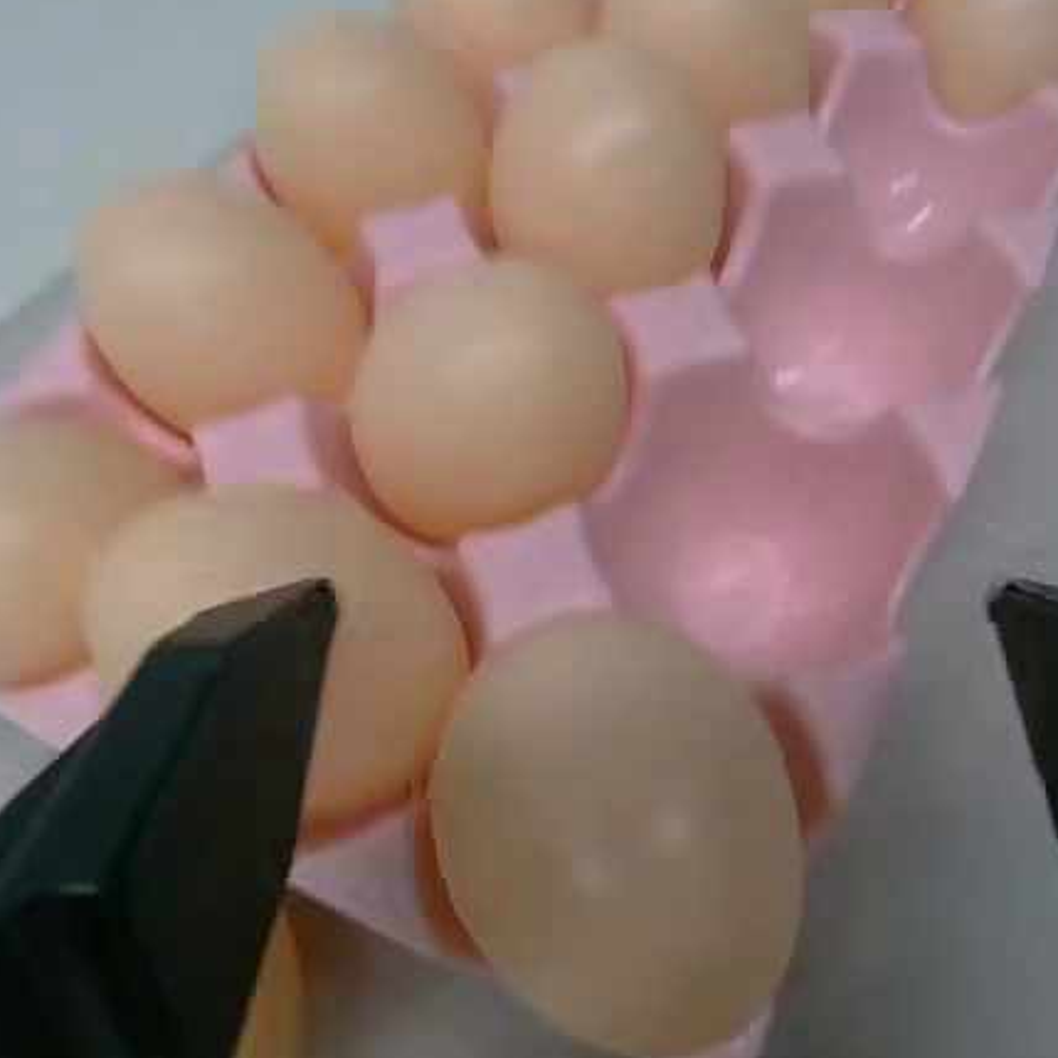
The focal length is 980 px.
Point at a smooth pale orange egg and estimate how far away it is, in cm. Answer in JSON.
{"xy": [218, 309], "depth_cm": 13.7}
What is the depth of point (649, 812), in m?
0.090
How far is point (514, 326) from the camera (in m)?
0.125
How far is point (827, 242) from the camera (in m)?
0.161
